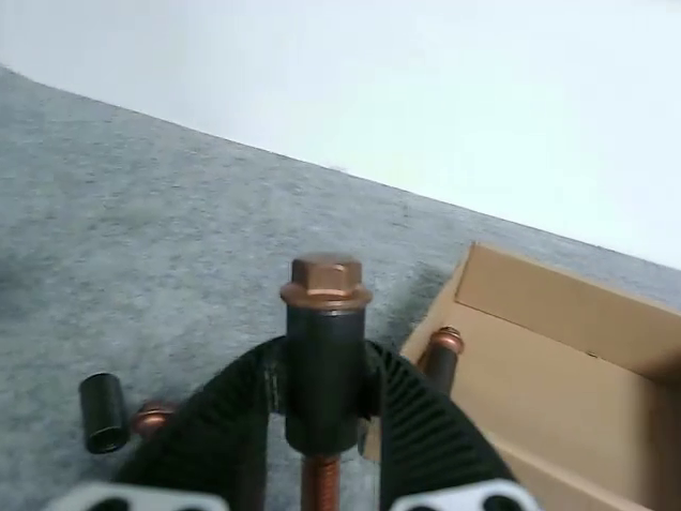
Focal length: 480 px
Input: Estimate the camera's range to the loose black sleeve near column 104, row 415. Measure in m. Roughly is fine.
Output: 0.22 m.
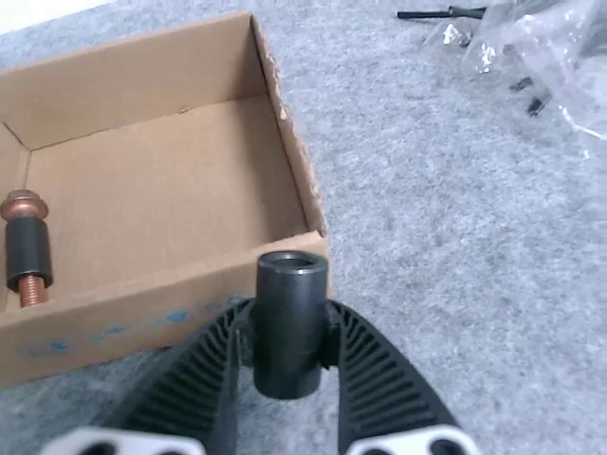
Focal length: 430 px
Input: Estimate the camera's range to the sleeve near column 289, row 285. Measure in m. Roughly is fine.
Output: 0.11 m.
